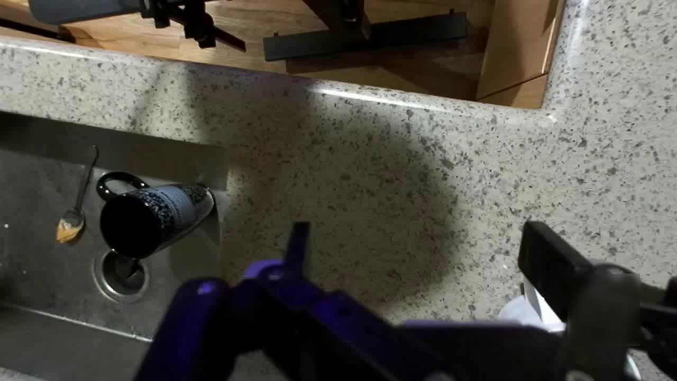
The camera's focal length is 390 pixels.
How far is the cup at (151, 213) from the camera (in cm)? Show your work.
True size ≈ 9.2 cm
Edges: (145, 257), (156, 187)
Size in pixels = √((156 - 145)² + (257 - 187)²) = 71 px
Distance from the camera = focal length · true size / size in pixels = 390 · 9.2 / 71 = 50.5 cm
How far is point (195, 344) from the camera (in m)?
0.087
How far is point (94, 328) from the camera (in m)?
0.709
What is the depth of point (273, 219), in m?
0.454
